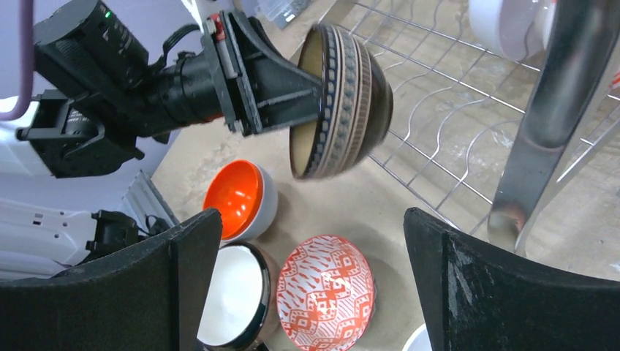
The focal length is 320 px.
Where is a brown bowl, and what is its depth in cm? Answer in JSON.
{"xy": [332, 142], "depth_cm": 19.3}
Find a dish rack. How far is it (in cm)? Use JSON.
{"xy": [461, 89], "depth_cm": 37.4}
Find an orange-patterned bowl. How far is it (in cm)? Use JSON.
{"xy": [326, 285], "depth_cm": 36.2}
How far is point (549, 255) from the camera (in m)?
0.272
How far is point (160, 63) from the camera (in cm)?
27.8
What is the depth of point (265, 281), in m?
0.350
